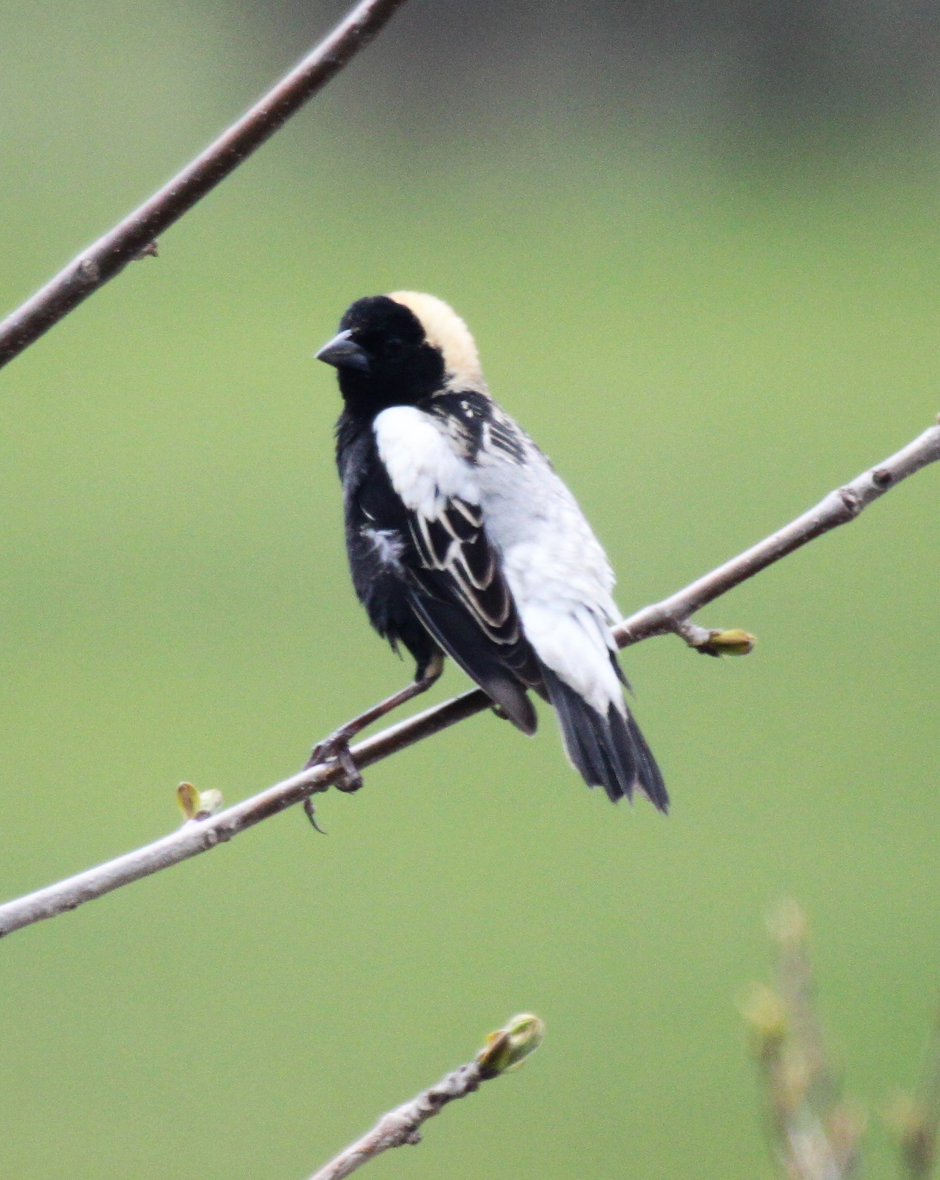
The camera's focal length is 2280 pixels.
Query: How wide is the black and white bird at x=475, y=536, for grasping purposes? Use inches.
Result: 2.5 inches
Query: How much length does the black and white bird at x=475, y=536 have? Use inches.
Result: 6.0 inches
